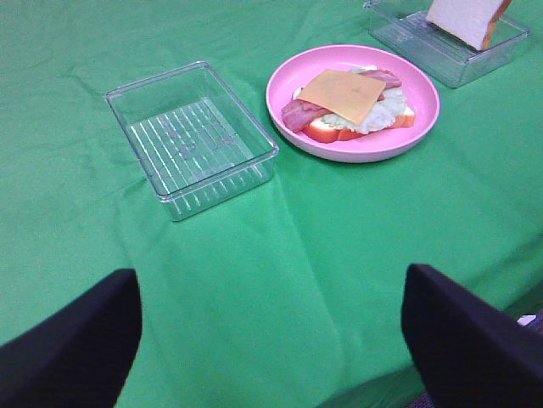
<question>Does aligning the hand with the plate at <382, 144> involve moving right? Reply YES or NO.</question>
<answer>YES.</answer>
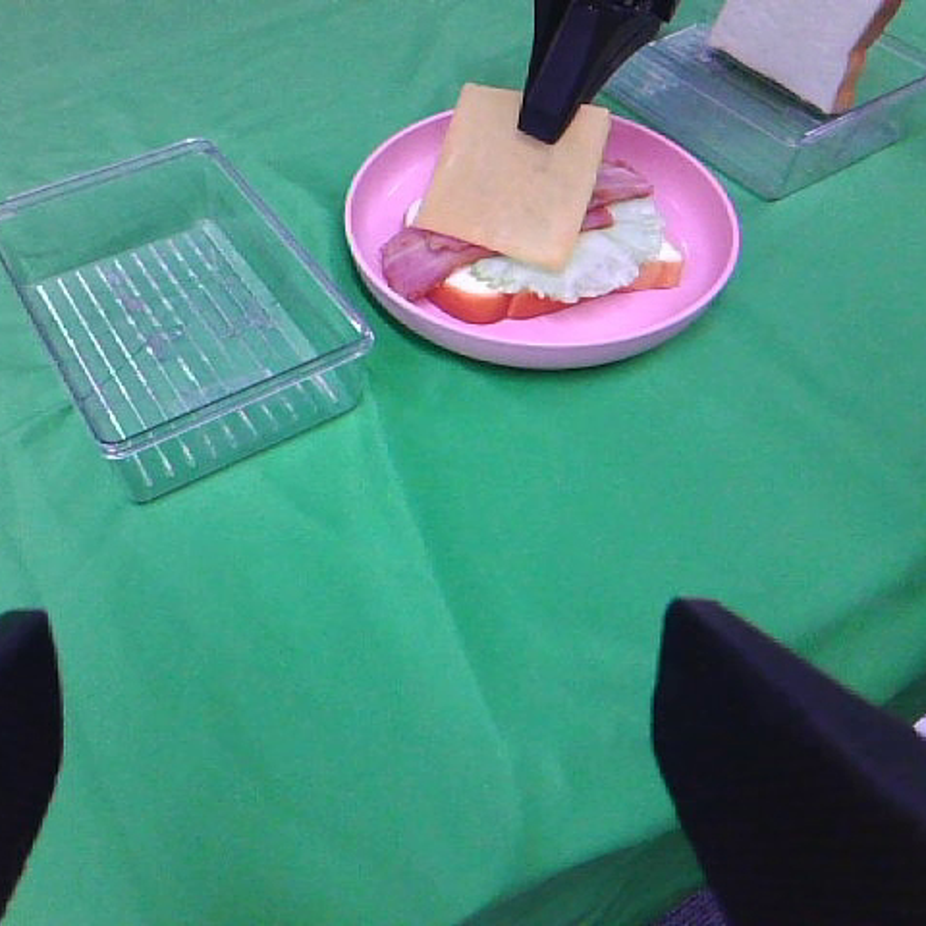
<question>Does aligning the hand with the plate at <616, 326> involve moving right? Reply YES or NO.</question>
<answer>YES.</answer>
